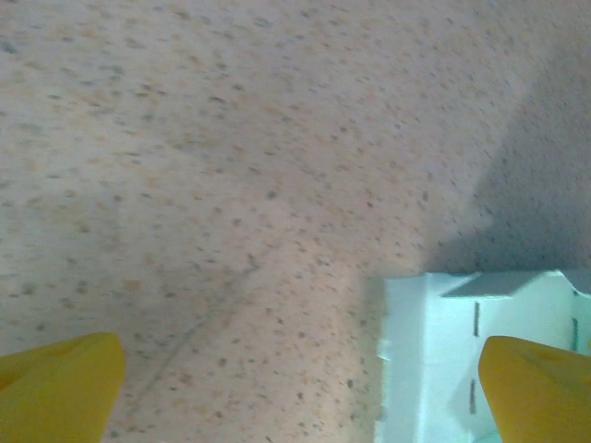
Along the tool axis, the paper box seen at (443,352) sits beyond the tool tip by 8 centimeters.
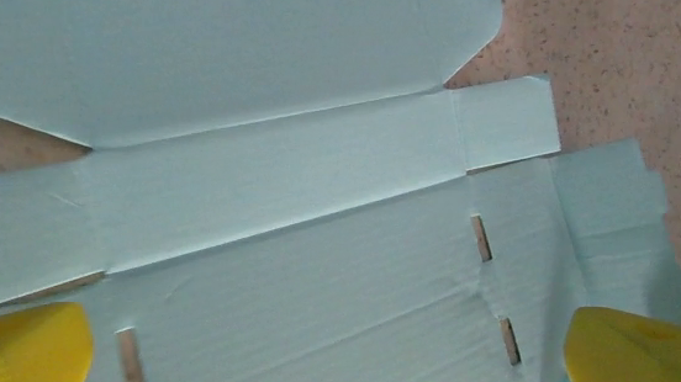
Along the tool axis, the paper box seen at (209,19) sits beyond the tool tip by 12 centimeters.
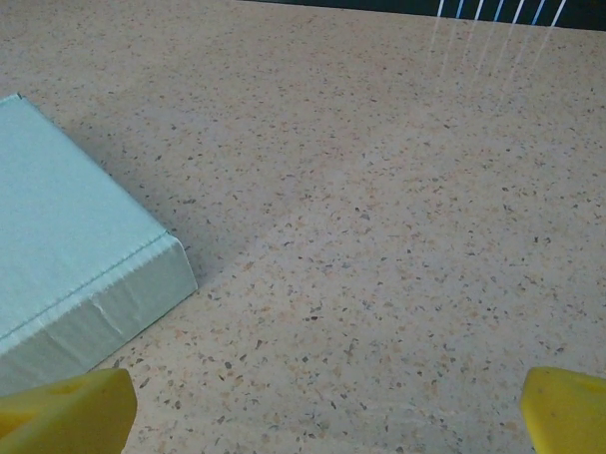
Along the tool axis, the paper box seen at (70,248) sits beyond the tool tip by 7 centimeters.
